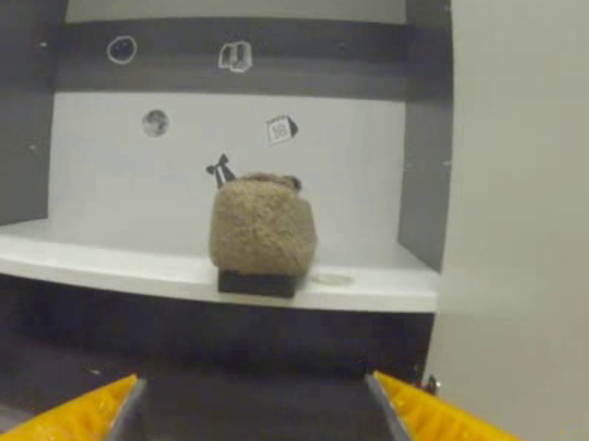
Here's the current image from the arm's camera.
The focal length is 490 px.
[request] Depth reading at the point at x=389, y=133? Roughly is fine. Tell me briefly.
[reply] Roughly 59 cm from the viewpoint.
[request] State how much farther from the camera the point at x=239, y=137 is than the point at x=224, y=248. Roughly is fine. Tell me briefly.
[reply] Depth difference is 30 cm.
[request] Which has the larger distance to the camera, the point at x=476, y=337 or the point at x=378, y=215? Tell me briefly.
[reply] The point at x=378, y=215 lies farther out.
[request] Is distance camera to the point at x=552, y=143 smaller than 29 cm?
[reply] yep
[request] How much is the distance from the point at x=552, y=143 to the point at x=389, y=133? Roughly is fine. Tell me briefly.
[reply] Best guess: 38 cm.
